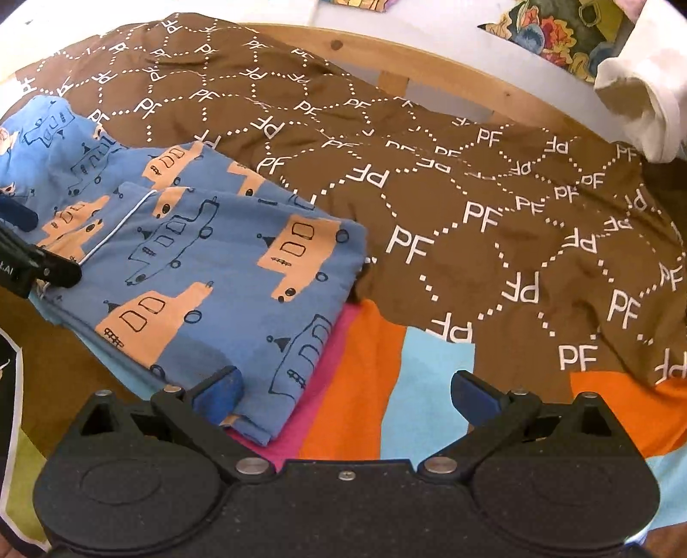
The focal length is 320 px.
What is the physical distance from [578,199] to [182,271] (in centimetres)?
36.4

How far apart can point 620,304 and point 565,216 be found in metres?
0.106

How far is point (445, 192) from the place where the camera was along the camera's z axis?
0.840 feet

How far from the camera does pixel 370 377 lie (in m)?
0.156

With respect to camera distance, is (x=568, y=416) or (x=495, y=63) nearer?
(x=568, y=416)

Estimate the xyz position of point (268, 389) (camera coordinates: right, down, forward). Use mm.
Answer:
(-36, 42, 137)

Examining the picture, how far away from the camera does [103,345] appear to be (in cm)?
12.8

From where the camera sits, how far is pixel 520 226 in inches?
9.46

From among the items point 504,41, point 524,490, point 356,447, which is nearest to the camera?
point 524,490

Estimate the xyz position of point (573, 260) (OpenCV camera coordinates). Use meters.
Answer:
(0.173, -0.027, 0.203)

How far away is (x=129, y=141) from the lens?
10.56 inches

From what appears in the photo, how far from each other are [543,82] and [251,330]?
1.912 feet

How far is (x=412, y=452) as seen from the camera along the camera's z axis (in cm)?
13.7

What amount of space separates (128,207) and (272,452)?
0.714ft

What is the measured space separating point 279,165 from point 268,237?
10.0 centimetres

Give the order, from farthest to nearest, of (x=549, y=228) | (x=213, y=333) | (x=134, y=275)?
(x=549, y=228) > (x=134, y=275) > (x=213, y=333)

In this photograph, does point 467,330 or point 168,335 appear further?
point 467,330

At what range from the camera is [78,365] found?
119 millimetres

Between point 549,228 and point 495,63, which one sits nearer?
point 549,228

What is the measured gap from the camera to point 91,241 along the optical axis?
0.183m

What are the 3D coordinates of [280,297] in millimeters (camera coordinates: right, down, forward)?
(-39, 1, 182)

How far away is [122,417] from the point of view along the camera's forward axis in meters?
0.064
